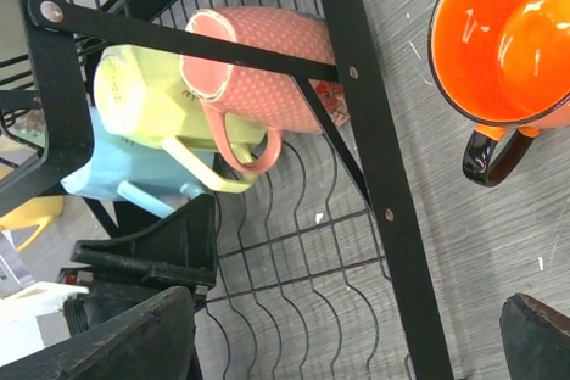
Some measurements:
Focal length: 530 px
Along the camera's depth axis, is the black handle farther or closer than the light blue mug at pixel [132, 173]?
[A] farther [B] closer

B

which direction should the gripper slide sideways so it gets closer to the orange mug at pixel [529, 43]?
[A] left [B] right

B

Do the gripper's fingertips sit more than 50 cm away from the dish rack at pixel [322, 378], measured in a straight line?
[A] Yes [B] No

B

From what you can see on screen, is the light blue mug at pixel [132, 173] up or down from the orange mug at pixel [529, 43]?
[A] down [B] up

A

